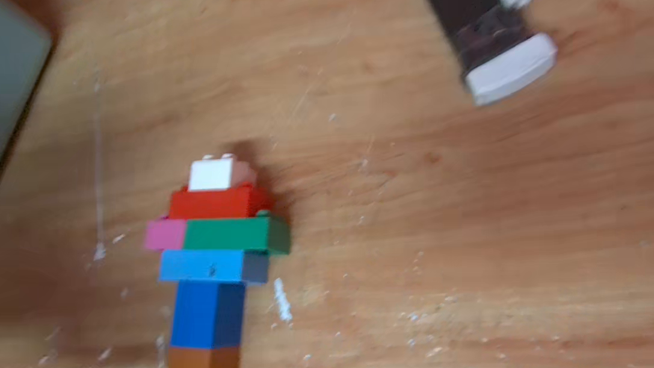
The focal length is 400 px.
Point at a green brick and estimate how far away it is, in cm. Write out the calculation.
Pixel: (262, 232)
Edge pixels: (186, 229), (289, 235)
Size in pixels = √((289 − 186)² + (235 − 229)²) = 103 px
Real size ≈ 6.8 cm
Distance from the camera = focal length × real size / size in pixels = 400 × 6.8 / 103 = 26.4 cm
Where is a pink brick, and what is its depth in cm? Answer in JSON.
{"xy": [166, 230], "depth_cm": 27.4}
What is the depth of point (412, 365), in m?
0.243
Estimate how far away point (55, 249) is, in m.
0.349
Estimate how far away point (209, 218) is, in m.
0.266
